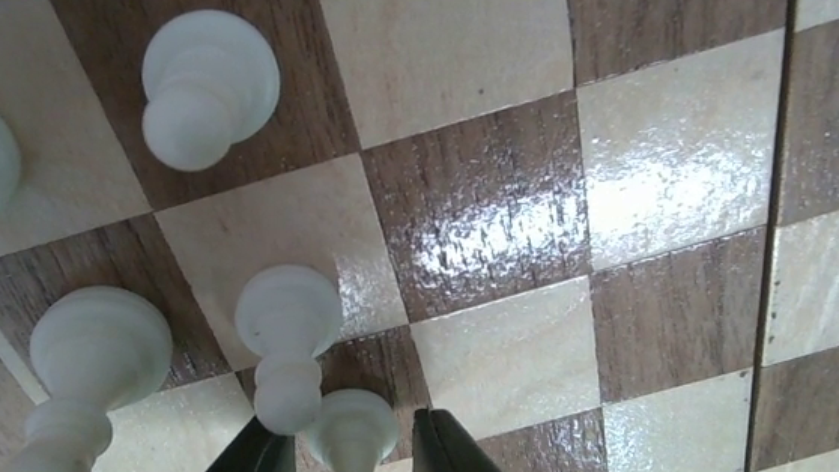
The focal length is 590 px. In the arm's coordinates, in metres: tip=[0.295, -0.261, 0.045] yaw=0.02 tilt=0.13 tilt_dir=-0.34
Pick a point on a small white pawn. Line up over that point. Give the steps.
Small white pawn: at (352, 436)
Going straight down, the gripper lands at: (356, 445)
Gap right in the picture ≈ 0.000 m
Gap up in the picture ≈ 0.002 m
Picture right, in the arm's axes = (cos(yaw), sin(yaw)) = (cos(0.02), sin(0.02)) = (1.000, 0.020)
Picture up, in the arm's axes = (-sin(yaw), cos(yaw)) = (-0.020, 1.000)
Move = gap right × picture right + gap up × picture up = 0.000 × (1.000, 0.020) + 0.002 × (-0.020, 1.000) = (0.000, 0.002) m
Target = tip + move = (0.295, -0.261) + (0.000, 0.002) = (0.295, -0.259) m
Distance to move = √(0.000² + 0.002²) = 0.002 m
Lined up before the move (within 0.02 m)? 0.002 < 0.02, so yes
